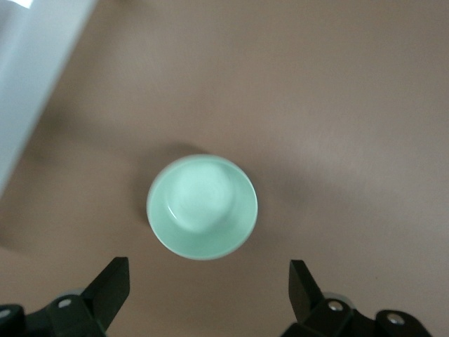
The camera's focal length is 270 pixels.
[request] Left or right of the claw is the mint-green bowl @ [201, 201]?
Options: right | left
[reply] left
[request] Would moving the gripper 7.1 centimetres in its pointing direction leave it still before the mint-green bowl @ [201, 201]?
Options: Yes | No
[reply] Yes
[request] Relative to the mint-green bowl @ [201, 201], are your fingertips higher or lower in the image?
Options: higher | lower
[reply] lower
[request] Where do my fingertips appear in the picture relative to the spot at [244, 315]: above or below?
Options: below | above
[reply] above
